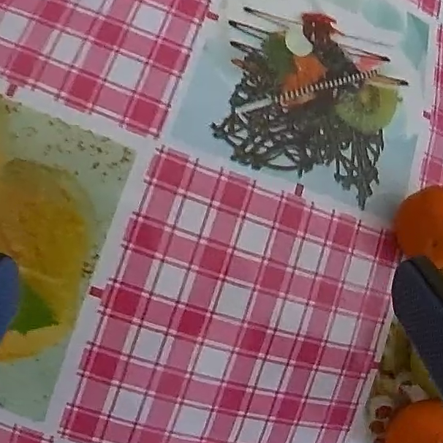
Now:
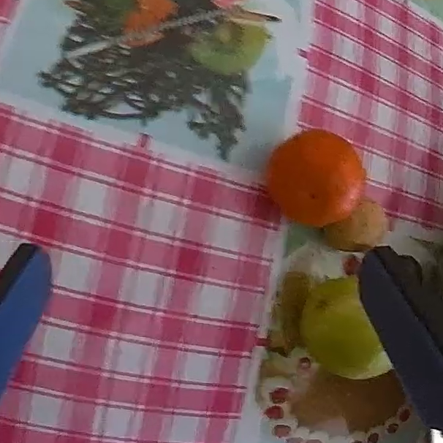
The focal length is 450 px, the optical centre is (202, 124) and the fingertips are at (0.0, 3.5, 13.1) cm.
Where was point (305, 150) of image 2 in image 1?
[431, 204]
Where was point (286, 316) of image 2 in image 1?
[398, 344]
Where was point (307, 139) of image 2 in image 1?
[432, 194]
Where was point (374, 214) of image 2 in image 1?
out of view
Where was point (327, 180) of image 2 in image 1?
out of view
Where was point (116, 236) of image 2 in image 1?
[271, 271]
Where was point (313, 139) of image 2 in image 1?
[437, 194]
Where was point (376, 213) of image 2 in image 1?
out of view
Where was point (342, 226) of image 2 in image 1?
out of view
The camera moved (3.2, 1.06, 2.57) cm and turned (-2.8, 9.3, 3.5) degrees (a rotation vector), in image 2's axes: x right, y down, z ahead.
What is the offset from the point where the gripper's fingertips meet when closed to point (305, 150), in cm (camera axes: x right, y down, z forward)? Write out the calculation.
Same point in image 1: (431, 204)
Lens distortion: too large to triangulate
Estimated depth ≈ 15.3 cm
Right of the camera = (x − centre x) × depth ÷ focal length = (305 − 202) × 15.3 ÷ 450 = 3.5 cm
Down from the camera = (y − centre y) × depth ÷ focal length = (150 − 124) × 15.3 ÷ 450 = 0.9 cm
From the fingertips = (right, down, depth) − fingertips = (3.5, 0.9, 15.3) − (0.0, 3.5, 13.1) = (3.5, -2.6, 2.2) cm
Between the fingers? no
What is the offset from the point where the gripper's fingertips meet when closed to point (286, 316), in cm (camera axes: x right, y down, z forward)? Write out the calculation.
Same point in image 1: (398, 344)
Lens distortion: too large to triangulate
Estimated depth ≈ 16.5 cm
Right of the camera ≈ 3.4 cm
Down from the camera ≈ 7.6 cm
From the fingertips = (right, down, depth) − fingertips = (3.4, 7.6, 16.5) − (0.0, 3.5, 13.1) = (3.4, 4.1, 3.4) cm
Between the fingers? no
